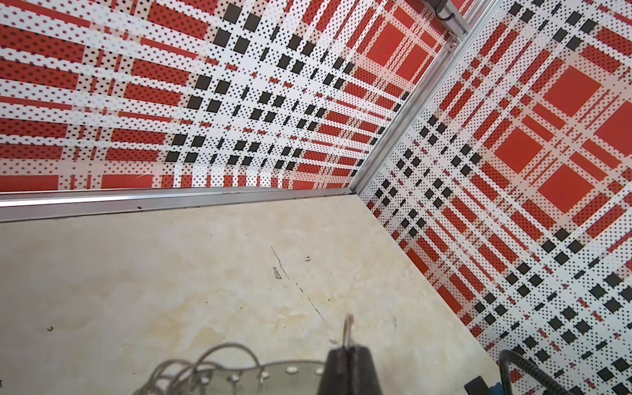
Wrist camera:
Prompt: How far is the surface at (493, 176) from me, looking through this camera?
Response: Roughly 67.9 centimeters

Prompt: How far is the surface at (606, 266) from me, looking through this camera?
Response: Roughly 55.3 centimeters

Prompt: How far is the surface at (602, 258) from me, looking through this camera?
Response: Roughly 55.7 centimeters

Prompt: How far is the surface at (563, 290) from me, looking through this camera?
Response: Roughly 60.3 centimeters

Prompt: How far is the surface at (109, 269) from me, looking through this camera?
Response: Roughly 39.6 centimeters

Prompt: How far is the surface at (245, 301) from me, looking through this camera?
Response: Roughly 45.3 centimeters

